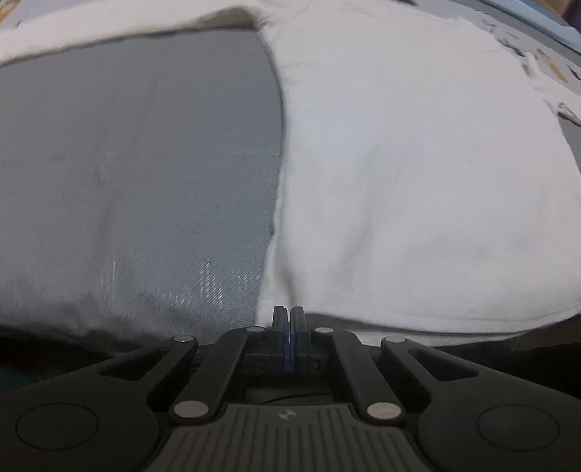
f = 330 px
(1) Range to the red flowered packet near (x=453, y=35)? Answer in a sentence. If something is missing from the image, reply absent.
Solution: absent
